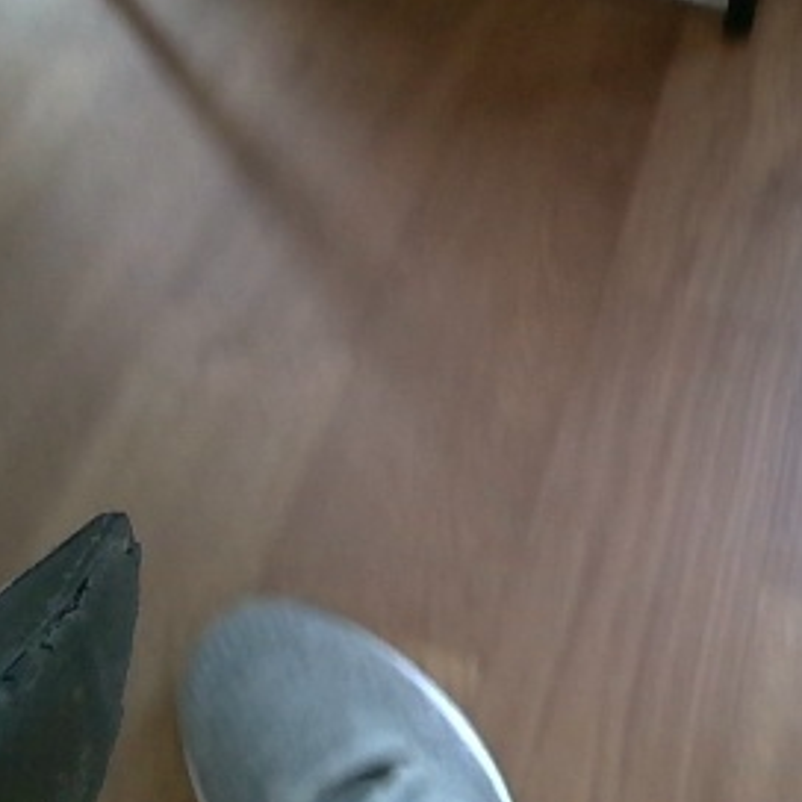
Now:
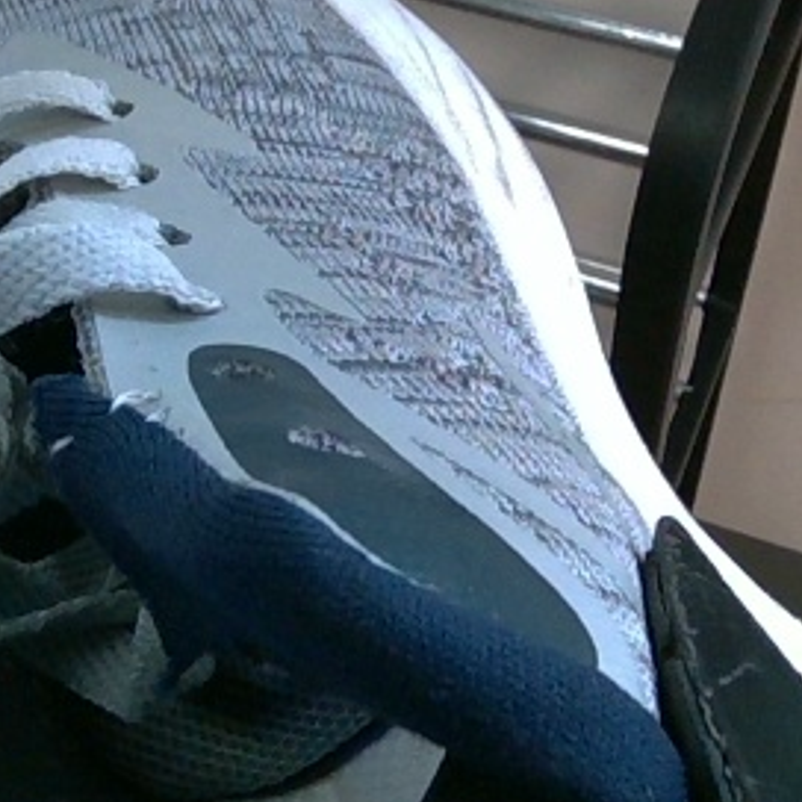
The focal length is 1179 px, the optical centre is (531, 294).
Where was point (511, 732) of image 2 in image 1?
on the gripper
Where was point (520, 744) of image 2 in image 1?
on the gripper
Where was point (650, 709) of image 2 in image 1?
on the gripper
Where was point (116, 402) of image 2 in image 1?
moved
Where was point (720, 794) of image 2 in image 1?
on the gripper
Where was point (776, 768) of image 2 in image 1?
on the gripper
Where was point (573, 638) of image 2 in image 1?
on the gripper
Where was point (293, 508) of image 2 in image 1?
on the gripper
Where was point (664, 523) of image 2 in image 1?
on the gripper
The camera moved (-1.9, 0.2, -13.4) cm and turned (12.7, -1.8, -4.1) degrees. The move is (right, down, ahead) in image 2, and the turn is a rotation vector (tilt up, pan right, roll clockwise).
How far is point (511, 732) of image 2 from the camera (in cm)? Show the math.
Match in image 1: it moves with the camera, so can't triangulate
Estimated depth: about 6.5 cm
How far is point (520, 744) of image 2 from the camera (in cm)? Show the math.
Match in image 1: it moves with the camera, so can't triangulate
Estimated depth: about 6.7 cm
